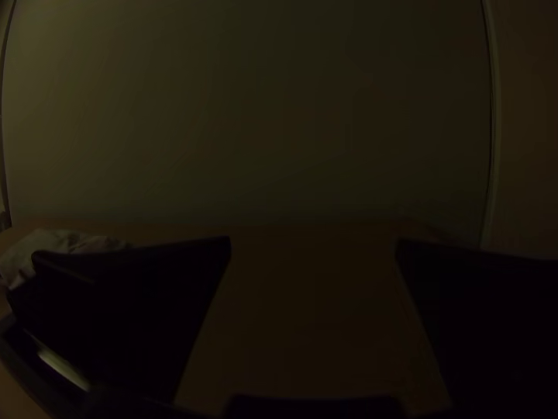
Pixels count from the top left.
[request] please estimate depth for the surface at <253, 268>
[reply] The surface at <253, 268> sits about 40.2 centimetres away.
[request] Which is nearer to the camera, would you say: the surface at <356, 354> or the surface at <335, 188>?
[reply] It's the surface at <356, 354>.
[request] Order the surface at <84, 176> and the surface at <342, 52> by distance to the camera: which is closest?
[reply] The surface at <342, 52> is nearer the lens.
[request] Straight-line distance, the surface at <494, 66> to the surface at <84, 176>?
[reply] My estimate is 119.0 centimetres.
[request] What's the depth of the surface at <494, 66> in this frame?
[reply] Approximately 46.0 centimetres.
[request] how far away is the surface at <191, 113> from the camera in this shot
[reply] The depth is 55.7 centimetres.
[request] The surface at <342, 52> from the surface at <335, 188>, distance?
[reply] The distance is about 31.0 centimetres.
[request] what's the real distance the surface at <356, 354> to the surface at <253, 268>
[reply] Roughly 21.5 centimetres.
